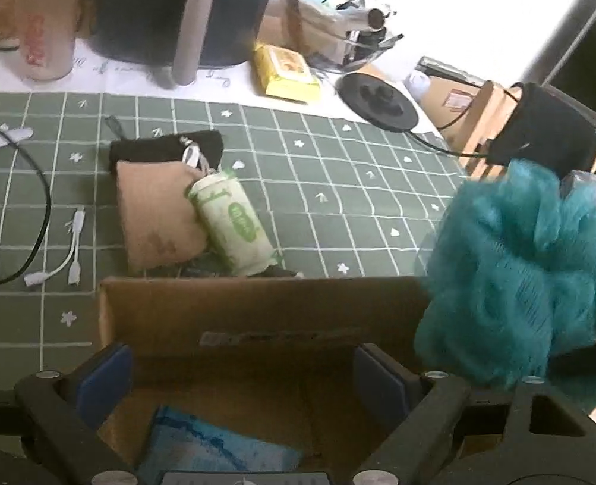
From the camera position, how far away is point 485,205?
0.607 feet

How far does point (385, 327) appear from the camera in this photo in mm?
321

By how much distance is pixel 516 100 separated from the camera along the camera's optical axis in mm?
732

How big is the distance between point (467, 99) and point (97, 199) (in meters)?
1.143

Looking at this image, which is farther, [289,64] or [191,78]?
[289,64]

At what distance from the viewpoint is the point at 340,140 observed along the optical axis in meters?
0.641

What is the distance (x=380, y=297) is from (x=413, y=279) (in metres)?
0.026

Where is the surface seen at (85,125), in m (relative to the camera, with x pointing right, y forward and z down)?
(-0.253, 0.476, -0.144)

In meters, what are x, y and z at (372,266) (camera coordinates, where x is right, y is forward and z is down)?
(0.087, 0.514, 0.028)

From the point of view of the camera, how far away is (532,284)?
0.539 feet

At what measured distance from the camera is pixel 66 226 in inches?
15.40

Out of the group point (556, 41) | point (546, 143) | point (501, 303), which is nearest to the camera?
point (501, 303)

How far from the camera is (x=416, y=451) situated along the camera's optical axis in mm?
70

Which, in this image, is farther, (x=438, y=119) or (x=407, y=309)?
(x=438, y=119)

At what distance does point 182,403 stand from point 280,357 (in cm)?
9.1

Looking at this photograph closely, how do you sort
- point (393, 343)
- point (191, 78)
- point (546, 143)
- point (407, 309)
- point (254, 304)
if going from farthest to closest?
point (546, 143), point (191, 78), point (393, 343), point (407, 309), point (254, 304)

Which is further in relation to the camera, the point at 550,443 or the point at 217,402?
the point at 217,402

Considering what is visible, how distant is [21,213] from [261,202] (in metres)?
0.265

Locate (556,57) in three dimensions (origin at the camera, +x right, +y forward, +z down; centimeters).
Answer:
(80.4, 109.5, -55.5)

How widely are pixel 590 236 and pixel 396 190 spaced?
0.460 m

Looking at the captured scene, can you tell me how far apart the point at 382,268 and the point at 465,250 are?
0.339 metres

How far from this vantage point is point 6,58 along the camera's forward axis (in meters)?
0.494

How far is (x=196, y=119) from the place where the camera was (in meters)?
0.553
